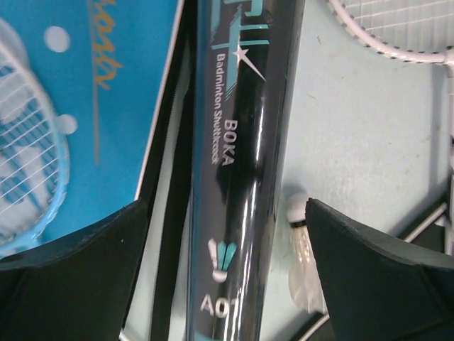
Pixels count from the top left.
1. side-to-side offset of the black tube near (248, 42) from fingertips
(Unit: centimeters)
1.2 cm to the right
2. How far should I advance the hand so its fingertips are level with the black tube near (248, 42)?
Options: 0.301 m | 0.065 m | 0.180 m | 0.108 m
0.065 m
